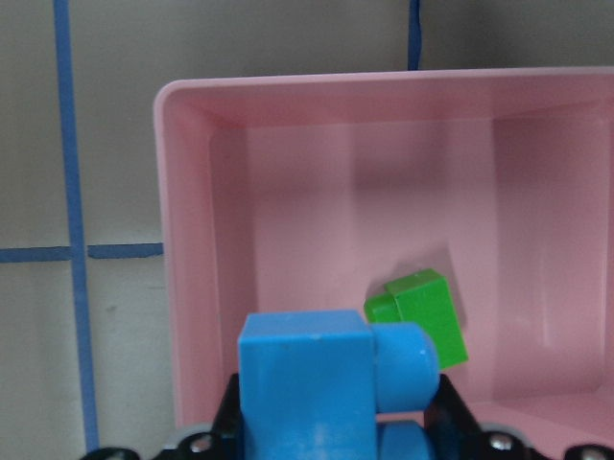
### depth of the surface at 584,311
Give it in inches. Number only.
12.5

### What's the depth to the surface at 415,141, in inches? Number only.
11.7

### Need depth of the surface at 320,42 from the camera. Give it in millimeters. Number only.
290

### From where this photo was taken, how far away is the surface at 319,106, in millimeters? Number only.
237

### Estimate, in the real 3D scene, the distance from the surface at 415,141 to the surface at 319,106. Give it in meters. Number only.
0.090

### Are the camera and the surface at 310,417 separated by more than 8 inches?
no

